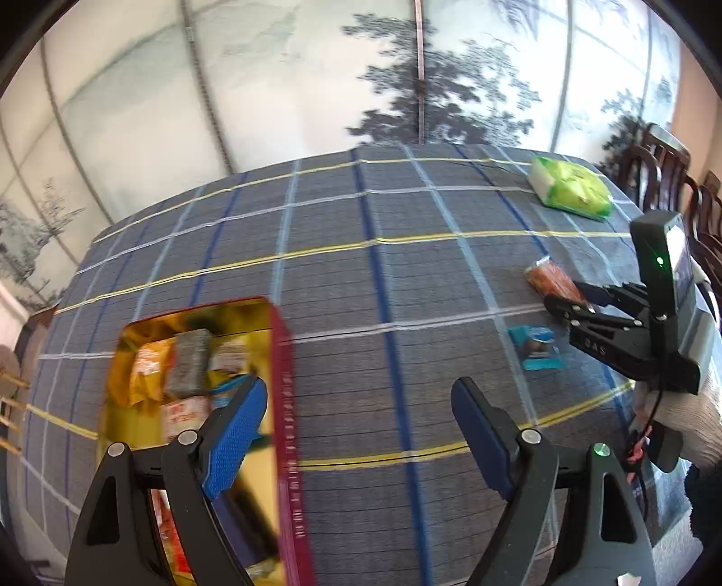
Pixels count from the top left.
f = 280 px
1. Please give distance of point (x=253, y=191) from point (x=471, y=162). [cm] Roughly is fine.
approximately 38 centimetres
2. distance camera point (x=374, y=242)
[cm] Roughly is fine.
approximately 30 centimetres
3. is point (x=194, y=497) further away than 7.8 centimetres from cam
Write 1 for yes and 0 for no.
0
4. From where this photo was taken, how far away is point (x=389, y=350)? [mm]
approximately 226 millimetres
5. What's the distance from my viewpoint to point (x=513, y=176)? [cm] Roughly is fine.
approximately 39 centimetres
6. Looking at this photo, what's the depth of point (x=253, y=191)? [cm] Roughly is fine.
approximately 42 centimetres
